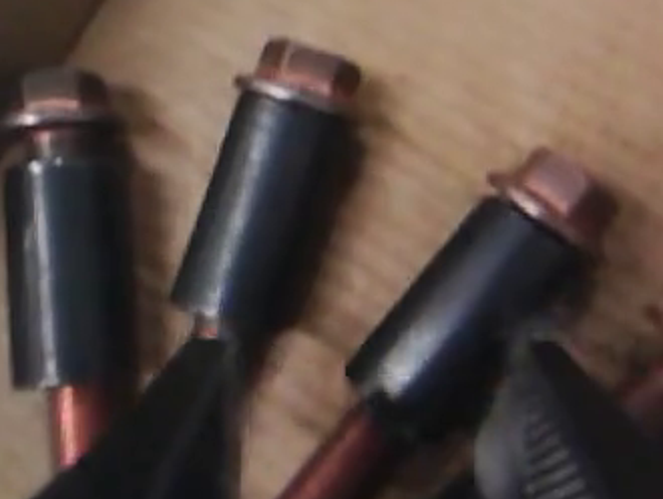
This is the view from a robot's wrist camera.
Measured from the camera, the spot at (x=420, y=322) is 14.2 cm away.
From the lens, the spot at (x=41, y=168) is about 15.6 cm away.
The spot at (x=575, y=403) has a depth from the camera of 10.0 cm.
